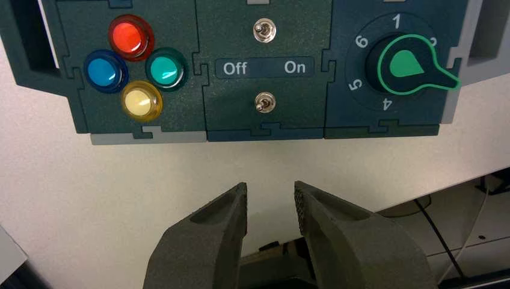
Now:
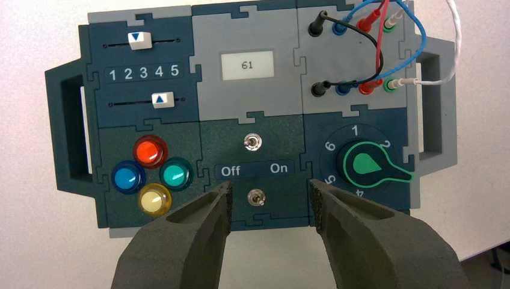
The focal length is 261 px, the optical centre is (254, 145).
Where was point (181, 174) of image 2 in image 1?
[174, 70]
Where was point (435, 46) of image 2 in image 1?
out of view
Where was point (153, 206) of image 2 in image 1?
[141, 110]
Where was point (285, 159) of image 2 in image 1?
[303, 56]
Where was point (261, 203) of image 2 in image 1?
[271, 109]
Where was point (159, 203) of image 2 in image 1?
[148, 106]
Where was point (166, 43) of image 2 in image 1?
out of view
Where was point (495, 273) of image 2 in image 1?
[478, 194]
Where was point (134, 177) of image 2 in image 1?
[113, 72]
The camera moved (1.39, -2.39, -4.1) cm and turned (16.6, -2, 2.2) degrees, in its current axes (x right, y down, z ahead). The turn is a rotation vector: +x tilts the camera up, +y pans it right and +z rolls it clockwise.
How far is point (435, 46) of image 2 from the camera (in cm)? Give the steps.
Same point in image 1: out of view, so can't triangulate
Estimated depth ≈ 24.2 cm
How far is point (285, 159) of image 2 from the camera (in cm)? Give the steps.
Same point in image 1: (303, 56)
Lens distortion: small
With the camera's turn undone = (303, 56) rotated by (-16.6, 2, -2.2) degrees = (308, 133)
Disparity in y = 133 - 159 = -26 px
Pixels from centre = 133 - 145 = -12 px
Depth = (focal length × move down - pixels from centre × move ahead) / disparity = (261 × (-2.39) - (-12) × (-4.1)) / (-26) = (-623.79 - 49.2) / (-26) = -672.99 / (-26) = 25.9 cm
